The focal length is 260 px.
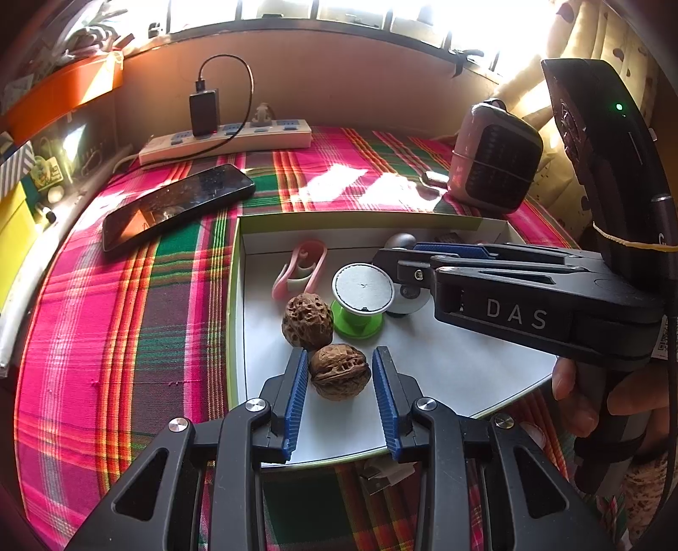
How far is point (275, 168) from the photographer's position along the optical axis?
27.3 cm

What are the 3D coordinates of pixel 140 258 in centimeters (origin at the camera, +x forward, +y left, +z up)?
(16.6, 16.0, 2.4)

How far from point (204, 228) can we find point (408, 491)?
0.234 m

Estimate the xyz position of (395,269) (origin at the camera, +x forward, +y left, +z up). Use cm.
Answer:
(15.0, -3.3, 1.1)

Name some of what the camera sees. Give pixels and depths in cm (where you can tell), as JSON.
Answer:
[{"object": "green spool", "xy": [360, 305], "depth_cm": 12.9}, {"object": "white-lined box", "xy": [237, 271]}, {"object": "plaid cloth", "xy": [127, 296], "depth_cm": 14.3}]

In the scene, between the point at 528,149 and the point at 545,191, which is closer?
the point at 528,149

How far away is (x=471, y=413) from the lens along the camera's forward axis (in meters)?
0.127

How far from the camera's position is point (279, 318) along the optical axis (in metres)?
0.152

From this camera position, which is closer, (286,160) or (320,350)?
(320,350)

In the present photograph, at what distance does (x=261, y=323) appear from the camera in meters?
0.148

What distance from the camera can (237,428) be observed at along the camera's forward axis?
6.5cm

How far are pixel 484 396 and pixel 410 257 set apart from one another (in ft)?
0.325

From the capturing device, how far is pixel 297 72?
347 millimetres

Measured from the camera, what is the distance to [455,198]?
28.3 centimetres

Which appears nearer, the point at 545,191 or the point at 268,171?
the point at 268,171

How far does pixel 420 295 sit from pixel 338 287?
5.6 cm

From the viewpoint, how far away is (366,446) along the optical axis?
0.113m

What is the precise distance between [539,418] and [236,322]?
20.8 cm
